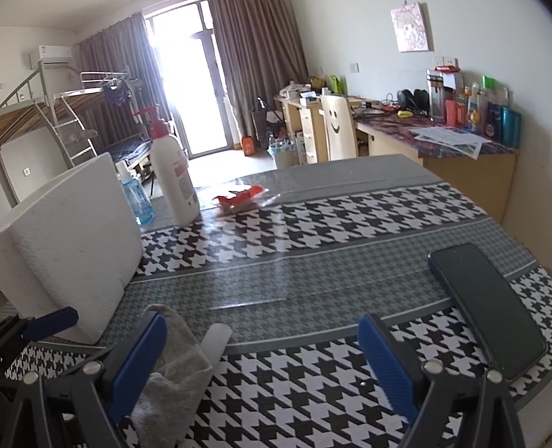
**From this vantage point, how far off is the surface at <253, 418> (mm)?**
approximately 135 mm

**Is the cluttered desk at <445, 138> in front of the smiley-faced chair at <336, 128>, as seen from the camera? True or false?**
true

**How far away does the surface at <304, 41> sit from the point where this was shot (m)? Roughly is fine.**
approximately 2.79 m

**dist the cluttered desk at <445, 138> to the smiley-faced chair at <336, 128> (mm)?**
approximately 560 mm

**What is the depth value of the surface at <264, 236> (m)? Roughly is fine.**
approximately 0.32 m

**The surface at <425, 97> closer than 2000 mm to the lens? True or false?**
true

